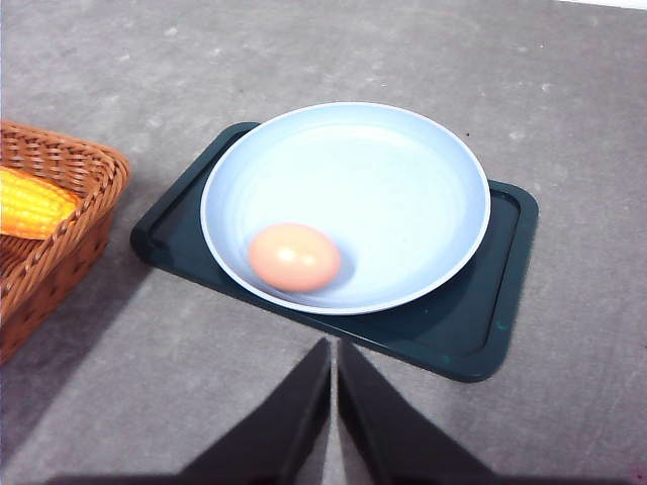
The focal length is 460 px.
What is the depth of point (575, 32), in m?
0.508
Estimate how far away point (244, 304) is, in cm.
30.1
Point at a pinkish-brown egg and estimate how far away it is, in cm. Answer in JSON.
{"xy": [294, 258], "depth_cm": 27.1}
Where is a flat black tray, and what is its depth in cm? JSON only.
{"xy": [475, 323], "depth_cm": 28.0}
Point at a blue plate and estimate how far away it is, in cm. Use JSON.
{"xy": [404, 193], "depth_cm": 34.6}
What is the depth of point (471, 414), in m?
0.250
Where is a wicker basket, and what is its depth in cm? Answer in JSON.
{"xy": [61, 167], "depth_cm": 32.6}
